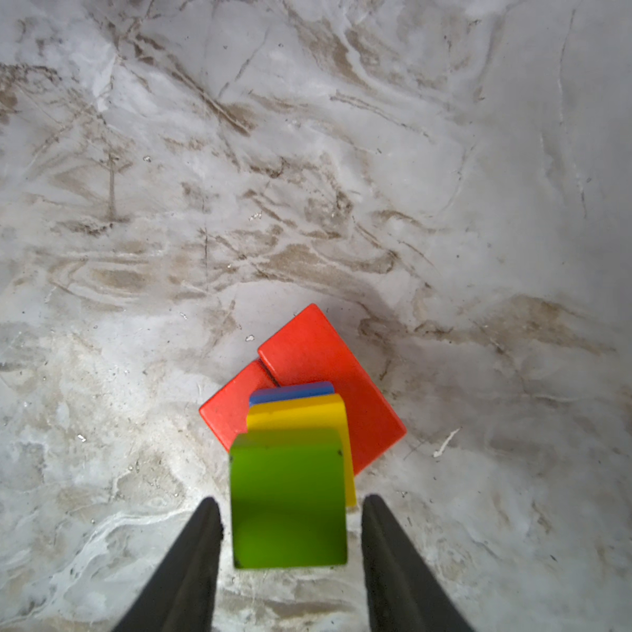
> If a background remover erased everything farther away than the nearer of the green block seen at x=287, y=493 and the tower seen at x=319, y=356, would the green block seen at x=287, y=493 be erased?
No
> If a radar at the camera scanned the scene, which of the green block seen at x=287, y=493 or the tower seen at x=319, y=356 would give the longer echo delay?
The tower
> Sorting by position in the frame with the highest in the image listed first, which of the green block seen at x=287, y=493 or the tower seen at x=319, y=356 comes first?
The tower
